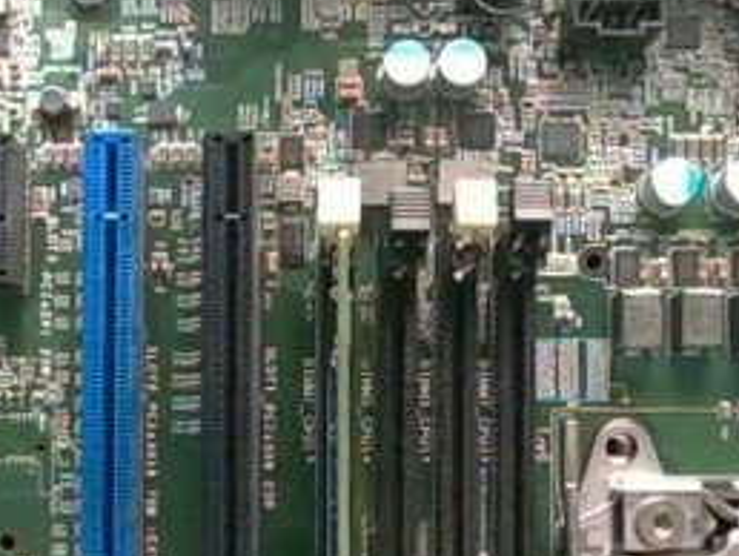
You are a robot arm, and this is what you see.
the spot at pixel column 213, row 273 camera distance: 0.193 metres.
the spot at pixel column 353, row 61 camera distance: 0.206 metres.
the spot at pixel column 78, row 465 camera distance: 0.194 metres.
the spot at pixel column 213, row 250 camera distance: 0.193 metres.
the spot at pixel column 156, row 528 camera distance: 0.193 metres.
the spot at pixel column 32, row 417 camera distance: 0.195 metres.
